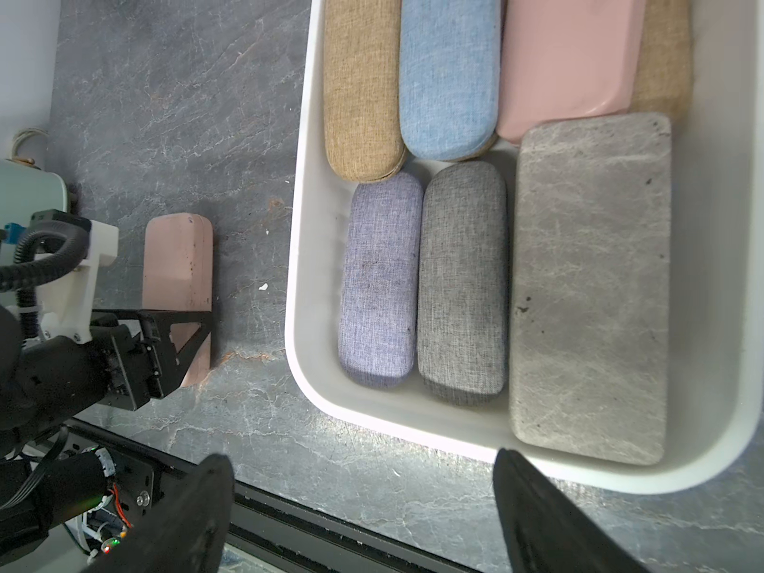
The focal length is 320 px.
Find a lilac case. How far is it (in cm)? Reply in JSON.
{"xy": [379, 282], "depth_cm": 23.9}
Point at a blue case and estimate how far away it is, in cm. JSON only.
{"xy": [449, 74], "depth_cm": 19.0}
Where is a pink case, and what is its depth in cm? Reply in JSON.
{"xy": [564, 65], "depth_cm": 17.4}
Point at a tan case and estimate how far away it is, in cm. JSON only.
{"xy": [361, 88], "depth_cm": 22.2}
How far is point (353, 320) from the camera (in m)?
0.245
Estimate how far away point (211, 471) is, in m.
0.084
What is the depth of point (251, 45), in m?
0.362
